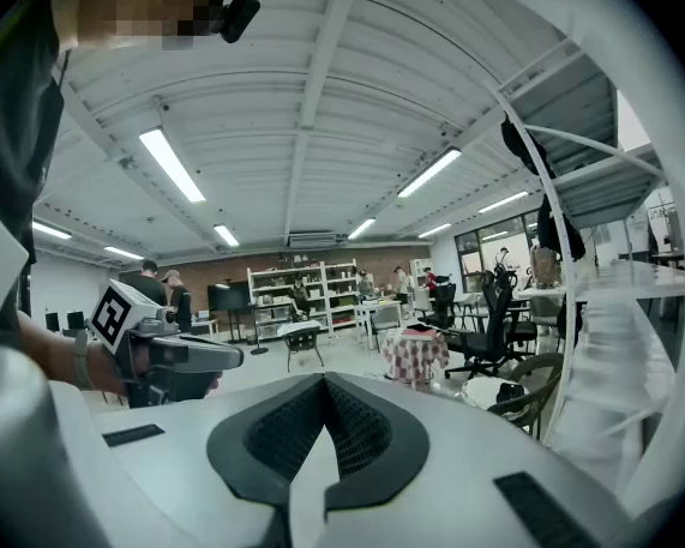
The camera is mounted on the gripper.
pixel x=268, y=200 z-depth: 3.02m
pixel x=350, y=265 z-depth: 5.35m
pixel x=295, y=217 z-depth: 3.93m
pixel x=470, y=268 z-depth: 5.05m
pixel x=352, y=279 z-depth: 5.30m
